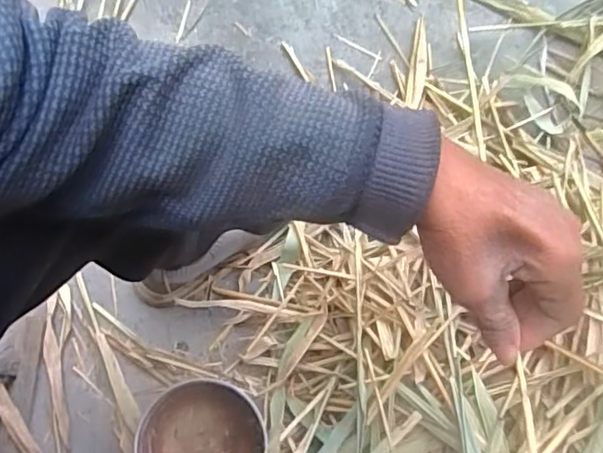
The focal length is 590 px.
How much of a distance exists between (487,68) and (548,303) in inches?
26.63

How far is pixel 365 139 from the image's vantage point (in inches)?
12.22

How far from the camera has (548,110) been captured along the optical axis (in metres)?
0.889

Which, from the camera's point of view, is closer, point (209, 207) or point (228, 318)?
point (209, 207)

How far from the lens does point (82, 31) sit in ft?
0.986

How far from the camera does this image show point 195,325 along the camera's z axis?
832 millimetres

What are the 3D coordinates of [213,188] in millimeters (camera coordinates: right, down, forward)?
(-48, -20, 321)

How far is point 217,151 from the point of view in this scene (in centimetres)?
31.4

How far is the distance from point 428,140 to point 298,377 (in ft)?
1.817

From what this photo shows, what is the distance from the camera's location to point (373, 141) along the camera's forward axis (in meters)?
0.311

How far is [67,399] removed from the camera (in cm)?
79.1

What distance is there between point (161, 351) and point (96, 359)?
92mm

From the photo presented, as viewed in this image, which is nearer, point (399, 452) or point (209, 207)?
point (209, 207)

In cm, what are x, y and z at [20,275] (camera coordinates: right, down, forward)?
(-20.7, 3.6, 42.6)

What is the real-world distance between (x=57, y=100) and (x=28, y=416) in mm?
644

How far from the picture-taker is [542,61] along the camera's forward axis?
964 millimetres

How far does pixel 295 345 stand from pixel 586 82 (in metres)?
0.591

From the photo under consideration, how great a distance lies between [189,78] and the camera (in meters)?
0.313

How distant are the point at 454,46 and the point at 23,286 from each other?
80.3 cm

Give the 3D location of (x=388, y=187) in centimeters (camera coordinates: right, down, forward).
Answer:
(4.6, -2.0, 31.3)

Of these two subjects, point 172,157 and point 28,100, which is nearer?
point 28,100

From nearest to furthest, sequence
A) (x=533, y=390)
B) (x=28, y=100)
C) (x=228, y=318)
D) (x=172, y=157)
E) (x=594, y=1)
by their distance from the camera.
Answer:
(x=28, y=100), (x=172, y=157), (x=533, y=390), (x=228, y=318), (x=594, y=1)

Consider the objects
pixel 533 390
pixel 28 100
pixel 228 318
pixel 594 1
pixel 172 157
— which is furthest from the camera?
pixel 594 1
